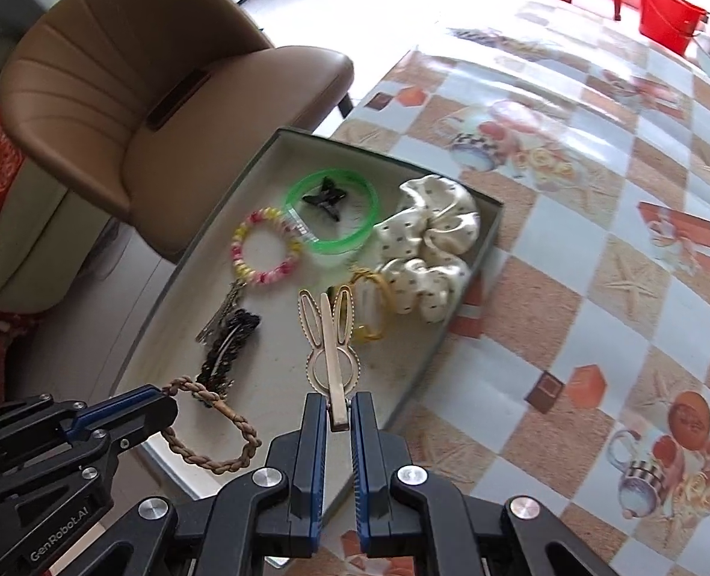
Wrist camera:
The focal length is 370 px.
I need the actual distance from the spot at pixel 83,47 to the spot at pixel 195,171, not the on-screen one.
47.0 centimeters.
Which sits closer to the camera, the spot at pixel 83,47 or the spot at pixel 300,18, in this frame?
The spot at pixel 83,47.
Let me know the depth of the spot at pixel 168,371.
29.3 centimeters.
So how far away from us is the spot at pixel 622,225 in this picture?
24.1 centimeters.
